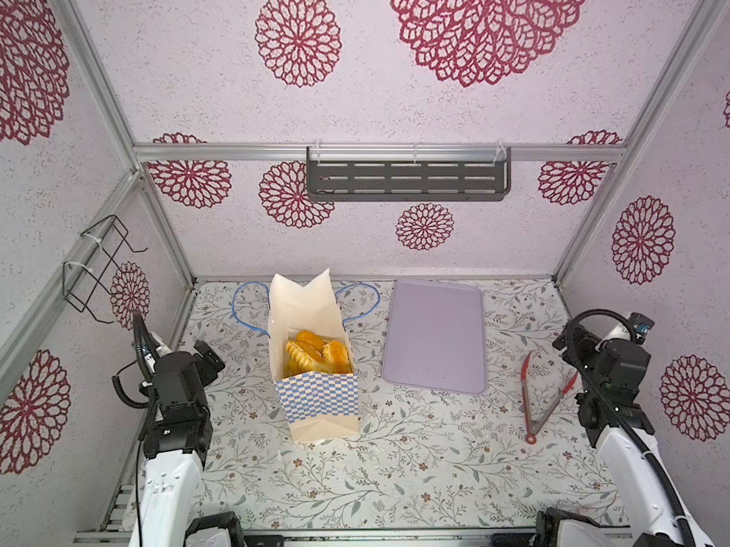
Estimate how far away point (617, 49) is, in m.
0.804
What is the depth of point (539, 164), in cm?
100.2
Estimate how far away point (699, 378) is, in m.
0.787
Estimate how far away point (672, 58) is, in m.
0.800
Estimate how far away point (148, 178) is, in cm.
99.3
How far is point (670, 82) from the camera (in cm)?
82.0
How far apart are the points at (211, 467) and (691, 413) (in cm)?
102.0
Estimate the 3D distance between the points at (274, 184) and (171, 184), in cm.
26.9
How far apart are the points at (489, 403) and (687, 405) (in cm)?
39.1
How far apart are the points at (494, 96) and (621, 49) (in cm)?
25.4
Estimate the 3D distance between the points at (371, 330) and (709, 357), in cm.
73.7
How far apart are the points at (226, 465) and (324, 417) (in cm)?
24.9
